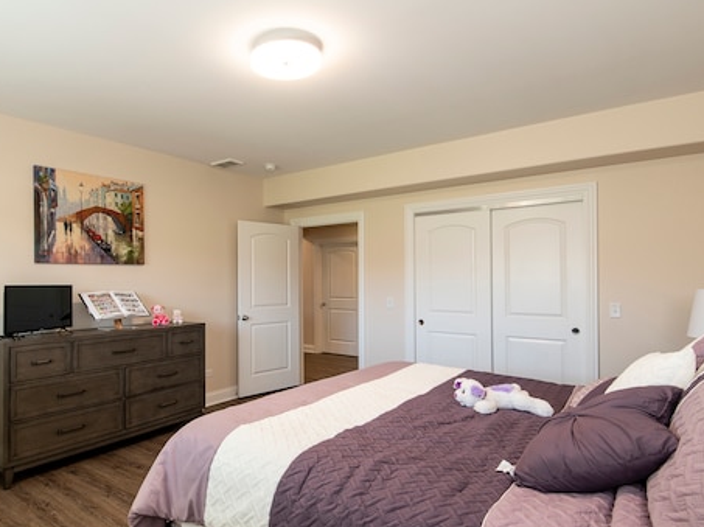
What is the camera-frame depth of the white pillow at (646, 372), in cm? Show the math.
Edge pixels: (614, 379), (695, 374)
True size parallel to the image plane ≈ 27.8 cm
Size in pixels = √((695 - 614)² + (379 - 374)²) = 81 px
Focal length ≈ 450 px
Distance = focal length × true size / size in pixels = 450 × 27.8 / 81 = 154.4 cm
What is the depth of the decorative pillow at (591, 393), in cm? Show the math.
Edge pixels: (566, 402), (613, 379)
True size parallel to the image plane ≈ 23.2 cm
Size in pixels = √((613 - 566)² + (402 - 379)²) = 52 px
Distance = focal length × true size / size in pixels = 450 × 23.2 / 52 = 200.8 cm
